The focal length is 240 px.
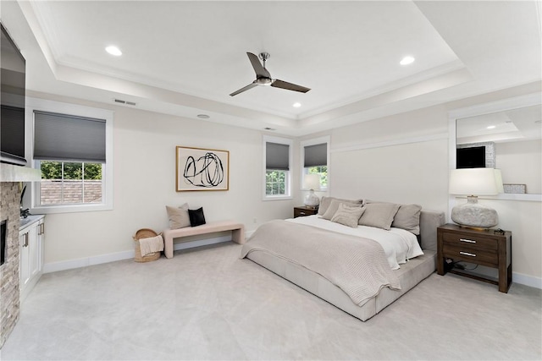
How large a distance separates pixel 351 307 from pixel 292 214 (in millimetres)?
3905

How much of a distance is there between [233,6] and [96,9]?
1202 millimetres

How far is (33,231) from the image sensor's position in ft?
9.43

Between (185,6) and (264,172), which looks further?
(264,172)

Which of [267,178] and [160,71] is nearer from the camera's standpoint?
[160,71]

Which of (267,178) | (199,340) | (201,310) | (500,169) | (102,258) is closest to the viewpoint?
(199,340)

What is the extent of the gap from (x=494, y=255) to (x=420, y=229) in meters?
0.96

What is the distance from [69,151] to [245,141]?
3.04 meters

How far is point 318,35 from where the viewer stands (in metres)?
2.46

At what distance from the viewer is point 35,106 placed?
3299 mm

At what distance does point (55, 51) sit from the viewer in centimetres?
272

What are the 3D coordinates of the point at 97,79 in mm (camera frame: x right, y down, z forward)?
(-2278, -1337, 3188)

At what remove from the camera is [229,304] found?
252 cm

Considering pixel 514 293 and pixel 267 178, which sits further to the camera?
pixel 267 178

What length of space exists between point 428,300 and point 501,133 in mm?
2409

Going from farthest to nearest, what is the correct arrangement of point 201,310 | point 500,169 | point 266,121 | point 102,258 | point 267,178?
point 267,178 → point 266,121 → point 102,258 → point 500,169 → point 201,310

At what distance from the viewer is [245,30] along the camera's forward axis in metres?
2.38

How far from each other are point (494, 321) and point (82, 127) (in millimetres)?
5507

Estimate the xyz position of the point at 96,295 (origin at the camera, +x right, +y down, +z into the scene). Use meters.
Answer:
(-1.94, 1.28, 2.70)

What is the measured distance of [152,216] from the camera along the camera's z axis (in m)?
4.25

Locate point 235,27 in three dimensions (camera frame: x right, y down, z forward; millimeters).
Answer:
(-339, -1480, 2340)

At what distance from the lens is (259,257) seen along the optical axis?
366 cm

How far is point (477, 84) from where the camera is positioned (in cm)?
302
